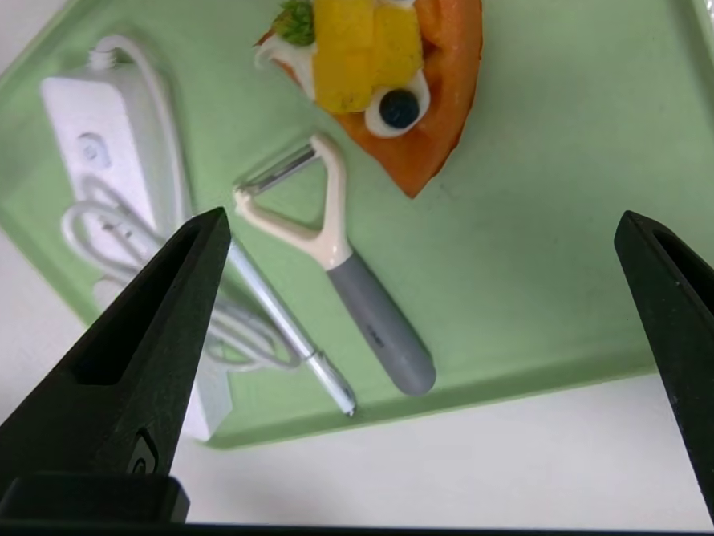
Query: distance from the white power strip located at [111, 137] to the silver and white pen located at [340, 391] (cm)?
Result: Roughly 18.6 cm in a straight line.
